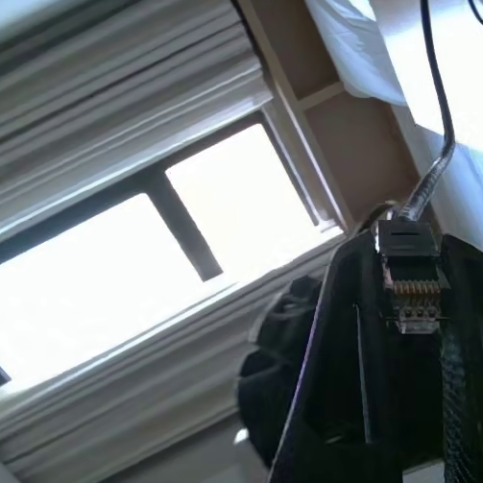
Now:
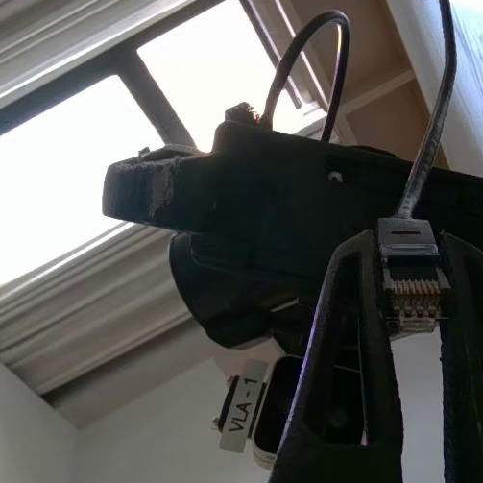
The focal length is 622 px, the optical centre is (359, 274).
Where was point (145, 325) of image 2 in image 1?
[157, 435]
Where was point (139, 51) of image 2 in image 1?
[168, 172]
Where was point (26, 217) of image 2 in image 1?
[49, 326]
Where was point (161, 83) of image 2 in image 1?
[186, 203]
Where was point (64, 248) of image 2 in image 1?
[89, 354]
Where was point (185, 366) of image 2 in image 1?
[201, 476]
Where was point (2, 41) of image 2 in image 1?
[43, 164]
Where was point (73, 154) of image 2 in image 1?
[99, 266]
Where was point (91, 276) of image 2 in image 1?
[108, 385]
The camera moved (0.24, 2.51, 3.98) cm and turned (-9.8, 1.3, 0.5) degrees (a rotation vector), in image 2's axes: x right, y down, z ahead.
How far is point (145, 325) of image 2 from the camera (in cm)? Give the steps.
Match in image 1: (157, 435)
Lens distortion: small
Corrected for the turn = (157, 435) rotated by (9.8, -1.3, -0.5) degrees = (148, 328)
Disparity in x = 148 − 145 = 3 px, too small to triangulate
Depth by eye ≈ 294.9 cm
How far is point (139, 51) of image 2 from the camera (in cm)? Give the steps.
Match in image 1: (168, 172)
Lens distortion: small
Corrected for the turn = (168, 172) rotated by (9.8, -1.3, -0.5) degrees = (142, 59)
Disparity in y = 59 − 51 = 8 px, too small to triangulate
Depth by eye ≈ 250.6 cm
